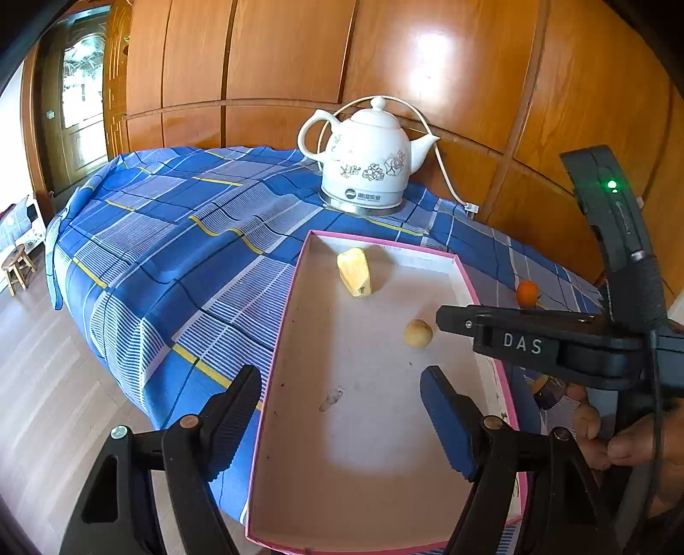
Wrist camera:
Towing the small pale round fruit near (417, 332) and the white kettle near (369, 156) away from the lens together, is the white kettle near (369, 156) the trailing one? No
Suppose the lens is sharp at the distance of the white kettle near (369, 156). Is the small pale round fruit near (417, 332) blurry from being behind the focus or in front of the focus? In front of the focus
If the photo were a map with north at the top, would the white kettle near (369, 156) be north of the small pale round fruit near (417, 332)? Yes
If the photo is trimmed a little at a time from the top, which of the white kettle near (369, 156) or the yellow wedge-shaped fruit near (352, 263) gets cut off first? The white kettle
